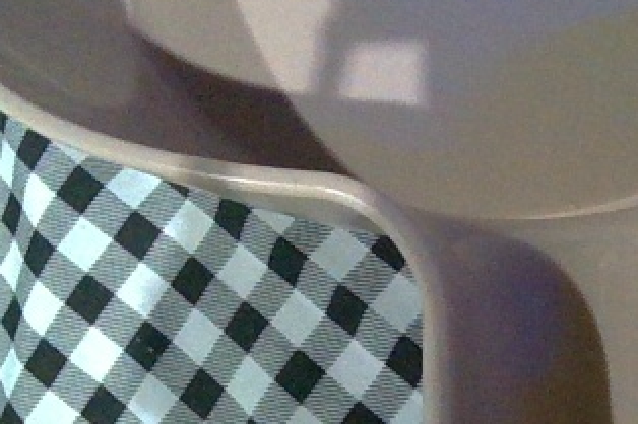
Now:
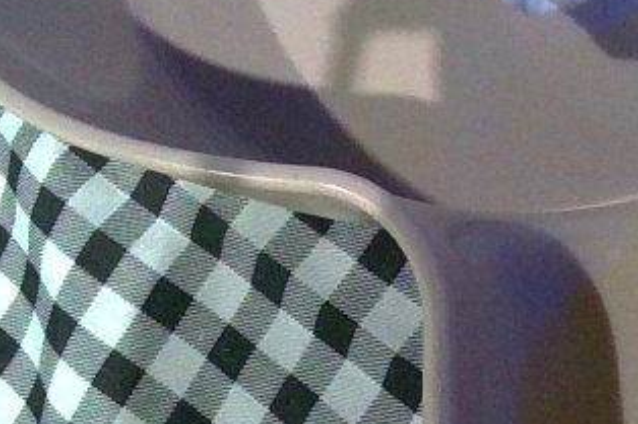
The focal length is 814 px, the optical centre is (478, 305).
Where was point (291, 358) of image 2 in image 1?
[300, 333]
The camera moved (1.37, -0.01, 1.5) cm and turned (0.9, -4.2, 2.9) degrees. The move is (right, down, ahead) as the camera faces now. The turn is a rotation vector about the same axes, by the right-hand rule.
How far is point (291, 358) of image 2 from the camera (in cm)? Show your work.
Same point in image 1: (300, 333)
Lens distortion: small
Without the rotation = (300, 333) rotated by (-0.9, 4.2, -2.9) degrees = (363, 353)
Parallax in x = 363 - 291 = 72 px
Pixels from centre = 363 - 478 = -115 px
Depth = (focal length * move right - pixels from centre * move ahead) / parallax = (814 * 1.37 - (-115) * 1.5) / 72 = (1115.18 - (-172.5)) / 72 = 1287.68 / 72 = 17.9 cm
